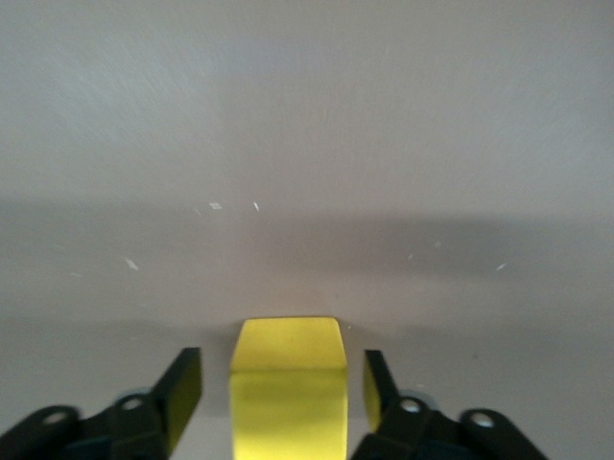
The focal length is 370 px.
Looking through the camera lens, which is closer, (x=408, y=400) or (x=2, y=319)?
(x=408, y=400)

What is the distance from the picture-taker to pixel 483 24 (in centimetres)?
17.4

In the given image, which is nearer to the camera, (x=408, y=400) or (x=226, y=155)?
(x=408, y=400)

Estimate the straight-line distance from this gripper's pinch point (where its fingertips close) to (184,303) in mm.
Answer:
70

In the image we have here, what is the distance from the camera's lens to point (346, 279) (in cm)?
19.8

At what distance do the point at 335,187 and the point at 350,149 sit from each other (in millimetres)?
20

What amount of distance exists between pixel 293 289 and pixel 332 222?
0.137 ft

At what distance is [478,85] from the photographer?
18.0 centimetres

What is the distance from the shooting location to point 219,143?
0.601 feet

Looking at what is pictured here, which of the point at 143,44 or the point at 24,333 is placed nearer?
the point at 143,44

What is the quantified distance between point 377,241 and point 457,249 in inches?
1.68

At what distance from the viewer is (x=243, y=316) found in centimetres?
20.1

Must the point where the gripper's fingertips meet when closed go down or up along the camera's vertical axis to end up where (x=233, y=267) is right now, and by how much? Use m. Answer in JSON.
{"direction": "up", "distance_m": 0.041}

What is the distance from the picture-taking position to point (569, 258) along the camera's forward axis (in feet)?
0.647

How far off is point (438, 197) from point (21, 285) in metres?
0.224

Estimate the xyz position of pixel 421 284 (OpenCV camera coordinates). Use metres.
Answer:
(0.060, 0.028, 0.199)

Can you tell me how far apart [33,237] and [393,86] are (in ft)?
0.652

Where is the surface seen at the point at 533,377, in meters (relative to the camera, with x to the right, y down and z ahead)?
(0.128, 0.083, 0.210)

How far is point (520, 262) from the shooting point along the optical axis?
0.197m

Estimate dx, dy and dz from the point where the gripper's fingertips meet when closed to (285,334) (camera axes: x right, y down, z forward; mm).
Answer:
(-1, -9, 16)

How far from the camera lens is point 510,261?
7.75 inches

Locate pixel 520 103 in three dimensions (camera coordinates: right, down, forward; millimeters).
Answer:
(104, -63, 181)

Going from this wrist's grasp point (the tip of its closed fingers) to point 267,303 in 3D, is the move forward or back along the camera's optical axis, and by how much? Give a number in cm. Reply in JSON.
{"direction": "forward", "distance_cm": 3.6}

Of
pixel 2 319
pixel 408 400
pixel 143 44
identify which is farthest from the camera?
pixel 2 319

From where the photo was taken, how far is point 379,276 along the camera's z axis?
0.198 metres

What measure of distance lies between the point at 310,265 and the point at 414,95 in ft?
0.328

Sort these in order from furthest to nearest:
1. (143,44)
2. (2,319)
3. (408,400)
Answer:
(2,319), (143,44), (408,400)
